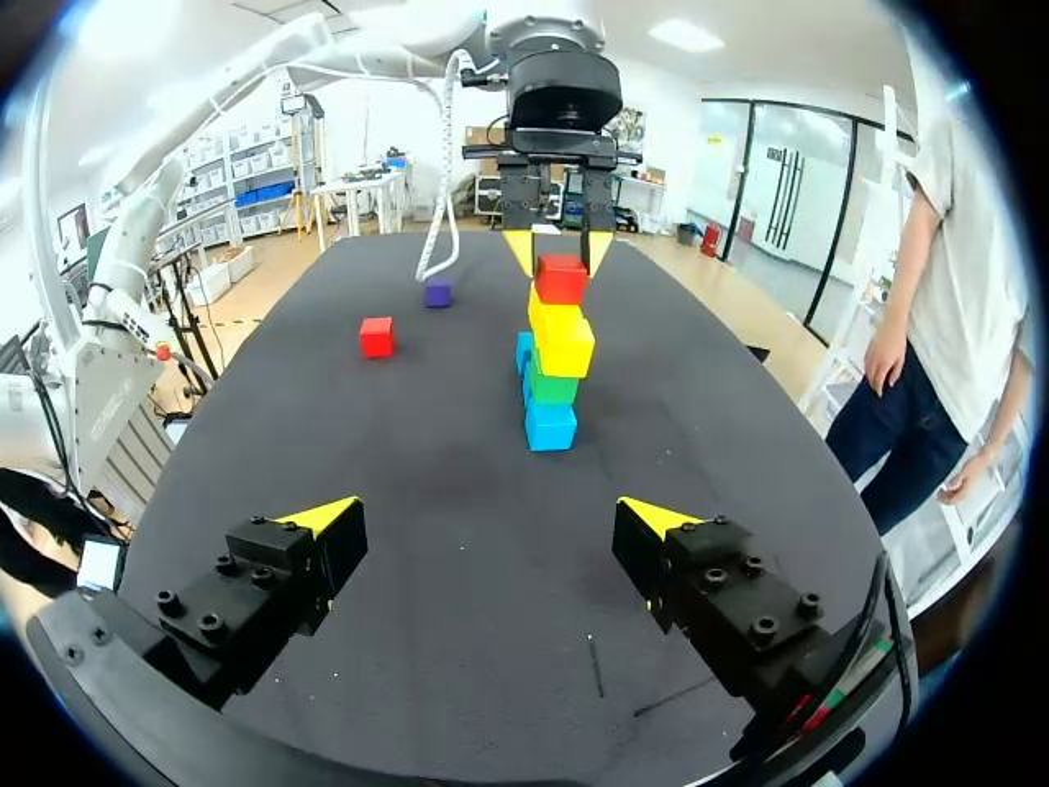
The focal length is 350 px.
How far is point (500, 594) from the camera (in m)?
0.17
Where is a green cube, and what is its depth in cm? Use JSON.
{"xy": [548, 389], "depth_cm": 23.8}
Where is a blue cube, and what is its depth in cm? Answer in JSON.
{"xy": [548, 422], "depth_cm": 24.1}
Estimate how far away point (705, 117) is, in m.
3.15
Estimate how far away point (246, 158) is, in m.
2.77
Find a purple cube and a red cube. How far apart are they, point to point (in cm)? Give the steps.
Purple cube: at (438, 287), depth ≈ 40.7 cm
Red cube: at (563, 277), depth ≈ 23.5 cm
Gap across the image ≈ 12.7 cm
Depth gap = 40.7 − 23.5 = 17.2 cm
Total distance = √(gap across the image² + depth gap²) = √(12.7² + 17.2²) = 21.4 cm
